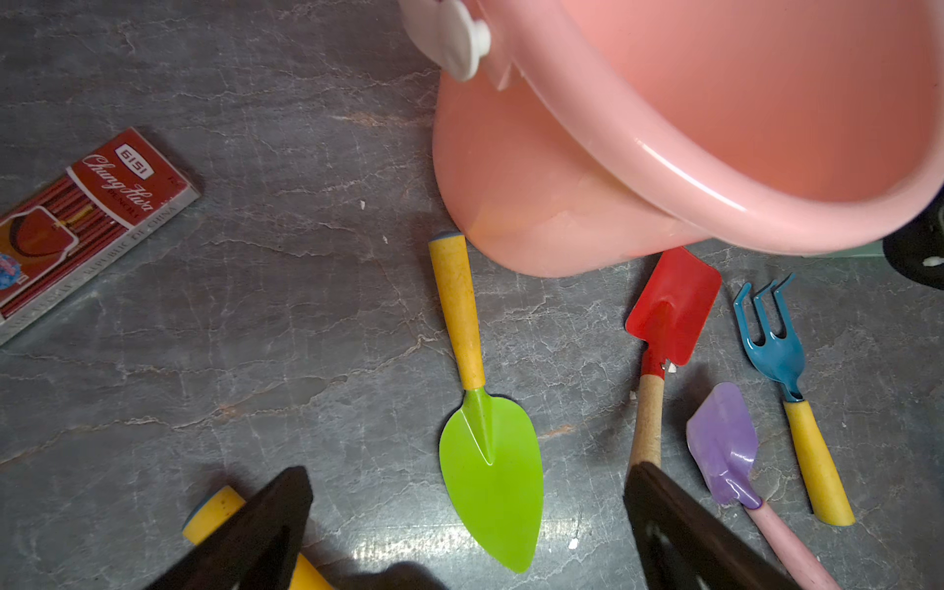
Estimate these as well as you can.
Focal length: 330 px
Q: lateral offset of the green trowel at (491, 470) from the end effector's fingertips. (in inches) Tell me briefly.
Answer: 0.6 in to the right, approximately.
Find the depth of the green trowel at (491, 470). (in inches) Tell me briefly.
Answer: 9.2 in.
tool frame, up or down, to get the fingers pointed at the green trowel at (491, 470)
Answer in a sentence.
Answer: It's down.
